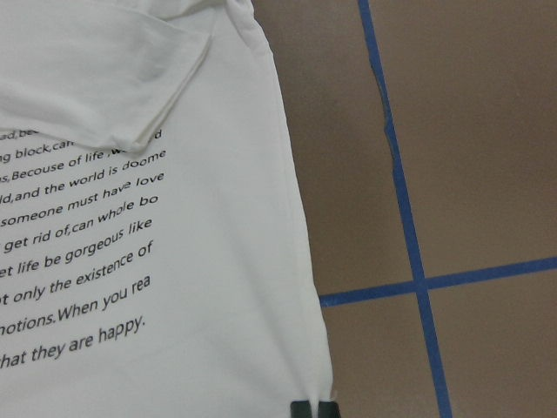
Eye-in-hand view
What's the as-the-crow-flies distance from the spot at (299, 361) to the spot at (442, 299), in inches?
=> That's roughly 7.6 in.
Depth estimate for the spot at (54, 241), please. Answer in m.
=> It's about 0.301 m away.
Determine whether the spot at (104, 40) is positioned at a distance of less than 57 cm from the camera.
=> Yes.
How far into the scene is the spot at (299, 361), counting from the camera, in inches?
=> I'd estimate 7.8 in.
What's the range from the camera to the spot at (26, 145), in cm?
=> It's about 33.1 cm away.
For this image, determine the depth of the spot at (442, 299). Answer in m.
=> Around 0.342 m.
